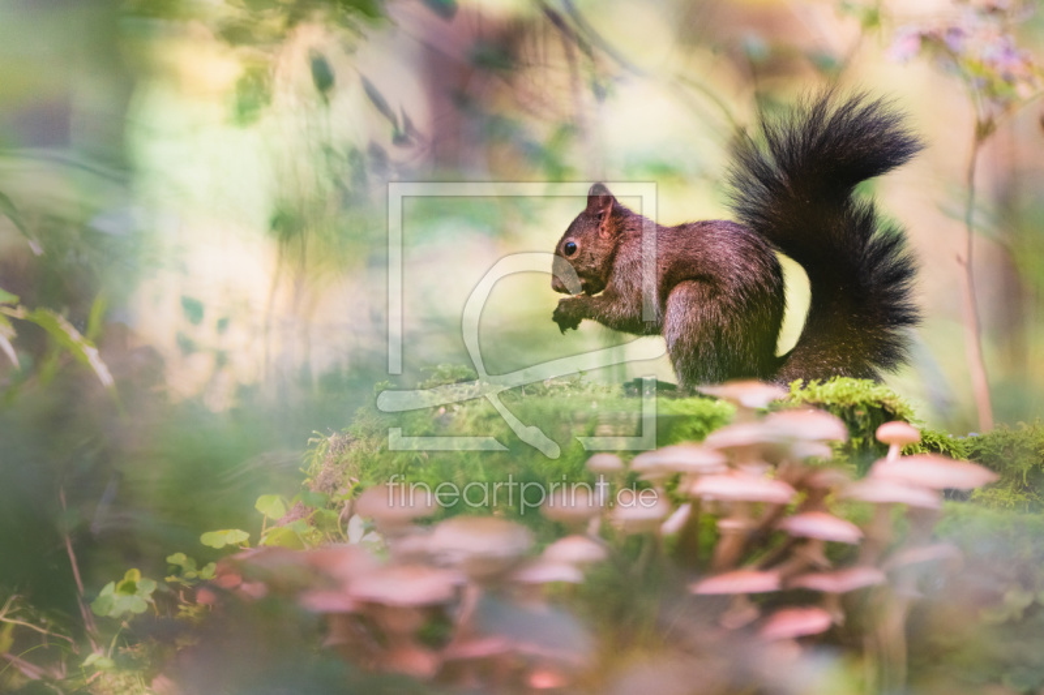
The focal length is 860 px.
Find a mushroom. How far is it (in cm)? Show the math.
Pixel: (933, 472)
Opposite edges: (872, 467), (998, 476)
Apparent size = sqrt((998 - 872)**2 + (476 - 467)**2) = 126 px
Physical size ~ 5.3 cm
Depth = focal length * physical size / apparent size = 860 * 5.3 / 126 = 36.2 cm
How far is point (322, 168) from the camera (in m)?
0.519
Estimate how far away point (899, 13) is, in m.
0.514
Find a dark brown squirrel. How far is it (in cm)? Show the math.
Pixel: (745, 262)
Opposite edges: (560, 327), (920, 147)
Apparent size = sqrt((920 - 560)**2 + (327 - 147)**2) = 402 px
Physical size ~ 24.9 cm
Depth = focal length * physical size / apparent size = 860 * 24.9 / 402 = 53.3 cm
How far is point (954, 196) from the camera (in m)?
0.524
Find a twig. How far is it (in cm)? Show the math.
Pixel: (970, 290)
Opposite edges: (975, 120), (980, 430)
Apparent size = sqrt((980 - 975)**2 + (430 - 120)**2) = 310 px
Physical size ~ 19.1 cm
Depth = focal length * physical size / apparent size = 860 * 19.1 / 310 = 53.0 cm
